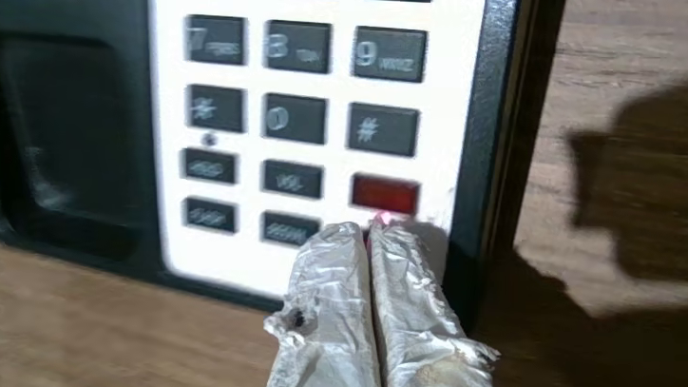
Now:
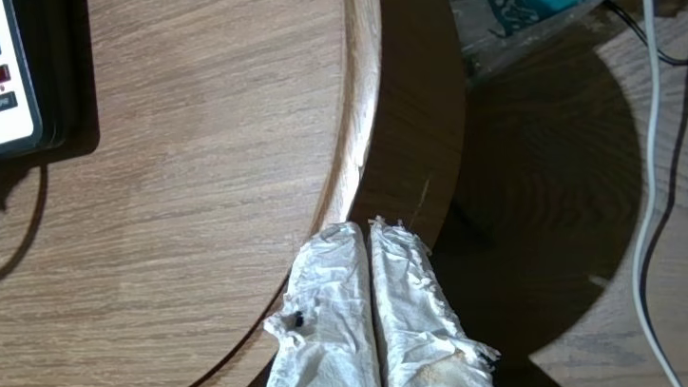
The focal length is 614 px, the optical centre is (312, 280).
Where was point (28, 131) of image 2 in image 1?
hidden
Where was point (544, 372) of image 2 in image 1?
out of view
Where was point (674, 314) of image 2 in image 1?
out of view
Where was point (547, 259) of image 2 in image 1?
hidden
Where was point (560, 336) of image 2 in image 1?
hidden
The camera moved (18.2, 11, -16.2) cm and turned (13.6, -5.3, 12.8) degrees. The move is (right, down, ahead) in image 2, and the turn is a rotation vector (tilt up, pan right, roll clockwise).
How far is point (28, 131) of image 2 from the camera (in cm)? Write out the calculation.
Same point in image 1: hidden, so can't triangulate
Estimated depth ≈ 30.1 cm
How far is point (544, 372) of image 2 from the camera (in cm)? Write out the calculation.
Same point in image 1: out of view, so can't triangulate
Estimated depth ≈ 82.8 cm
